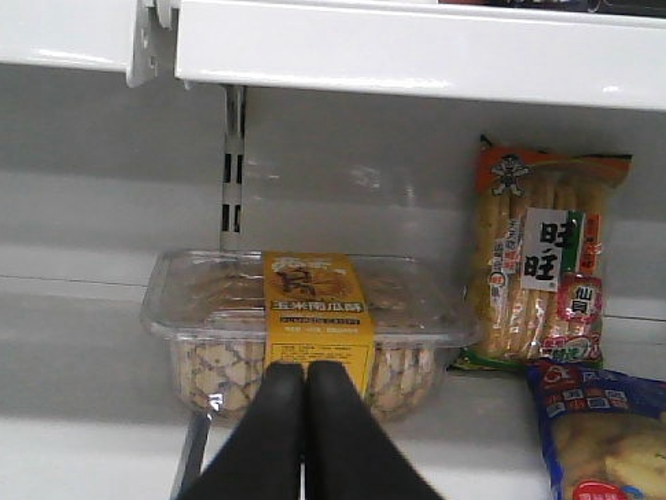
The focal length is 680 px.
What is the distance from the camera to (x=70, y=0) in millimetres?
248

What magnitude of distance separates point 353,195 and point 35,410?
328 mm

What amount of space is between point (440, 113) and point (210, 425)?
0.336 metres

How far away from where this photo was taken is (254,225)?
651 millimetres

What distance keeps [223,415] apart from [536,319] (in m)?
0.280

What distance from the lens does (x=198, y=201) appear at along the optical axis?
0.642 meters

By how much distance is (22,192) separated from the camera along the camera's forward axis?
2.081 ft

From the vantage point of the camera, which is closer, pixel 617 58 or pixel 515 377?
pixel 617 58

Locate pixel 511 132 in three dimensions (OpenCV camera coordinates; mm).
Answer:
(162, -107, 624)

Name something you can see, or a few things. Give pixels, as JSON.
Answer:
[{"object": "yellow band", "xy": [302, 331]}]

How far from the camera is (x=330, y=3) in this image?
23.6cm

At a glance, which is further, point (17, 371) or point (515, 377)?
point (515, 377)

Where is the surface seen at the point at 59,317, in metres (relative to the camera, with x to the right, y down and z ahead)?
(-0.257, 0.064, 0.631)

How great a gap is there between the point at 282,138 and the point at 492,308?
24.1 centimetres

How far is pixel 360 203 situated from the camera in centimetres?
64.5

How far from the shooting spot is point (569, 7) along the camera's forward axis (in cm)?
29.0

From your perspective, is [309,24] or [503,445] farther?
[503,445]

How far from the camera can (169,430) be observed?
490 mm
